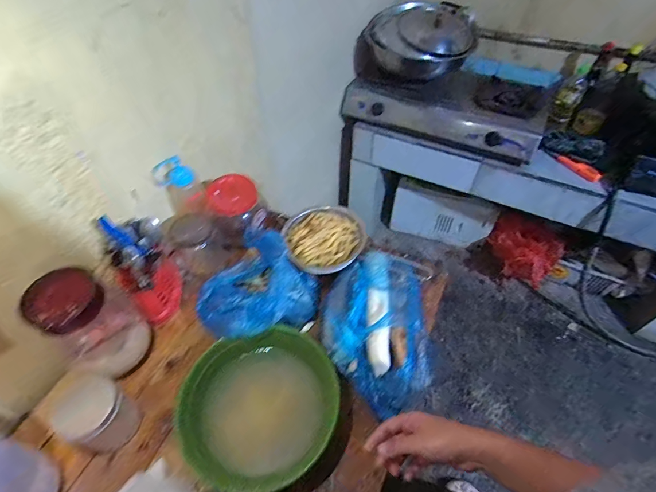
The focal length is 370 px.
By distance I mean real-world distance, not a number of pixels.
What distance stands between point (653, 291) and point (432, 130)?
111.2 cm

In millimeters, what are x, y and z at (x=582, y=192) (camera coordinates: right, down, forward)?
(894, -189, 1293)

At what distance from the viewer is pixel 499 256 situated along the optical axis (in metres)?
1.771

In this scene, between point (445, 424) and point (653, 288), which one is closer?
point (445, 424)

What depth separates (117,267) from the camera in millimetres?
660

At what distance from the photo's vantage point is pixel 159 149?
73.9cm

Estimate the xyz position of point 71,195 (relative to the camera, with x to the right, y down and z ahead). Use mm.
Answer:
(-417, -83, 599)

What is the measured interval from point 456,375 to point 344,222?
0.979m

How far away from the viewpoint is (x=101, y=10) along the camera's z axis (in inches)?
22.17

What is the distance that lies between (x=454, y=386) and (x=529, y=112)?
1062mm

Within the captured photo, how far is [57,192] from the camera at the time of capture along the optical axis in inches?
22.72

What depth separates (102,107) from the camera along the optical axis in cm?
61.0

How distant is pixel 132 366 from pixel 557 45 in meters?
1.833

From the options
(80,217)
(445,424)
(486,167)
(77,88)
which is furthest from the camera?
(486,167)

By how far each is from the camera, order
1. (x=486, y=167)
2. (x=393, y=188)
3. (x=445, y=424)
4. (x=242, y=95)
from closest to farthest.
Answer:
1. (x=445, y=424)
2. (x=242, y=95)
3. (x=486, y=167)
4. (x=393, y=188)

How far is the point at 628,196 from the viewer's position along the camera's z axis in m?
1.219

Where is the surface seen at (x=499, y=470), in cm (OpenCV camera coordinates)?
(19.7, 25.7, 42.1)

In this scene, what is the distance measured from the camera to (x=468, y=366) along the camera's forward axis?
4.821ft

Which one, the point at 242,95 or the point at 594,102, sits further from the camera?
the point at 594,102

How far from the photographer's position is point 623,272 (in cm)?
150.4

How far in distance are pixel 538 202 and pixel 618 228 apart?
0.268 meters

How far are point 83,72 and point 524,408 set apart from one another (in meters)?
1.683

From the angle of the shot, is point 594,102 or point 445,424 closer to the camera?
point 445,424
